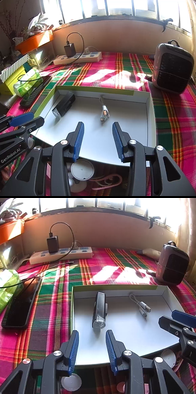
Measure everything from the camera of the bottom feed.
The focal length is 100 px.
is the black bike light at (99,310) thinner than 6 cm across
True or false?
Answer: True
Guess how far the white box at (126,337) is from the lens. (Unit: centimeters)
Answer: Roughly 17.1 cm
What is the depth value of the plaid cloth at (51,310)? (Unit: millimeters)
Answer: Roughly 207 mm
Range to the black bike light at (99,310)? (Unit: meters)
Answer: Roughly 0.175 m
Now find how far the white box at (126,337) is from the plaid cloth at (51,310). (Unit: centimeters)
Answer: Roughly 15.5 cm
